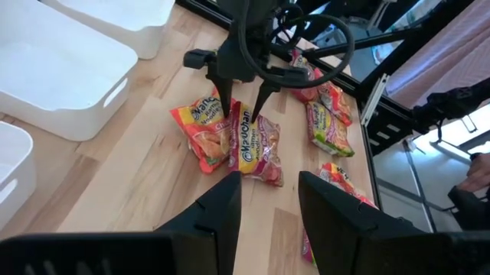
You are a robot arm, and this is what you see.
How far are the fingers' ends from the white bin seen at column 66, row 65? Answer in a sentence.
Measured from the fingertips, the white bin seen at column 66, row 65 is 42.2 centimetres away.
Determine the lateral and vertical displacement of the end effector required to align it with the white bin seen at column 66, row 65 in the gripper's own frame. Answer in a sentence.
In the gripper's frame, pointing the fingers straight at the white bin seen at column 66, row 65 calls for a shift of 29.3 centimetres left and 3.5 centimetres up.
